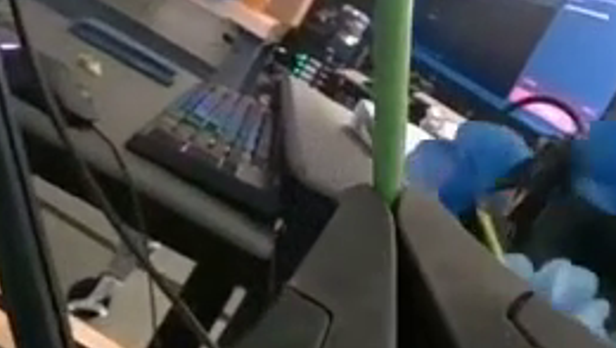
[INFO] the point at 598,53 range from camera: 69.1 centimetres
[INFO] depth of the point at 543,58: 76.4 centimetres
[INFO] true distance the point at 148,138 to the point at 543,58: 40.0 centimetres
